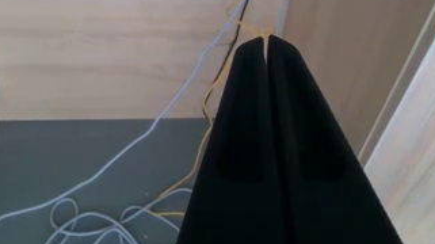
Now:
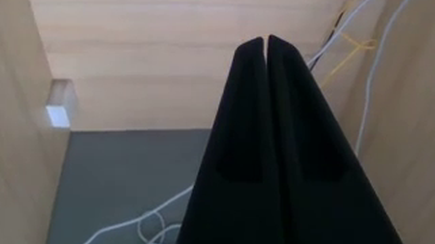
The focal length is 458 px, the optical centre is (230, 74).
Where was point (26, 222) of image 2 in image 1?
out of view
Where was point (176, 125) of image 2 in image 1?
[104, 115]
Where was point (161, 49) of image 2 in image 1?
[73, 38]
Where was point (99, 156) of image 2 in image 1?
[23, 145]
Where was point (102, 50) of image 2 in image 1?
[13, 39]
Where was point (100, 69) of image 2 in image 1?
[16, 58]
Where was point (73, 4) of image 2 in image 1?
out of view
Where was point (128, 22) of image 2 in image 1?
[33, 10]
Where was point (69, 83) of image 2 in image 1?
out of view
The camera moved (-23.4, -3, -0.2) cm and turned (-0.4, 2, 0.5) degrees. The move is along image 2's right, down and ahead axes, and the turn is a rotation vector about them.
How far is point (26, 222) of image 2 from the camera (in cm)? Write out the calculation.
Same point in image 1: out of view, so can't triangulate
Depth ≈ 89.0 cm
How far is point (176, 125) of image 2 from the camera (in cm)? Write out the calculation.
Same point in image 1: (104, 115)
Lens distortion: small
Without the rotation = (104, 115) rotated by (0.4, -2, -0.5) degrees = (87, 113)
Disparity in x = 87 - 176 = -89 px
Pixels from centre = 87 - 230 = -143 px
Depth = (focal length · move right - pixels from centre · move ahead) / disparity = (458 · (-23.4) - (-143) · (-0.2)) / (-89) = (-10717.2 - 28.6) / (-89) = -10745.8 / (-89) = 120.7 cm
